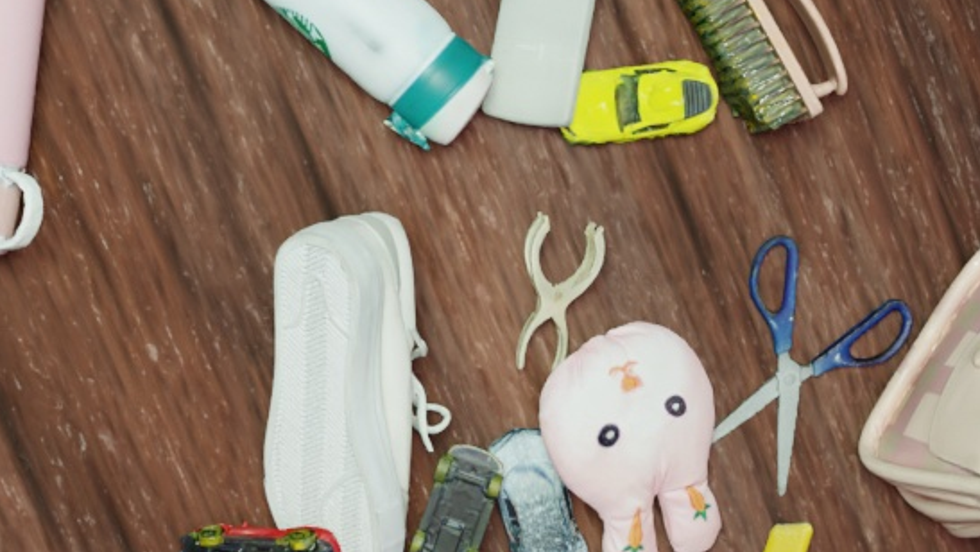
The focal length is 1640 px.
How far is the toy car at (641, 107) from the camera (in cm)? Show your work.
Opposite edges: (562, 128), (717, 108)
Real span ≈ 9.9 cm
Span in the image = √((717 − 562)² + (128 − 108)²) = 156 px
Distance from the camera = focal length × real span ÷ span in the image = 1640 × 9.9 ÷ 156 = 104.1 cm
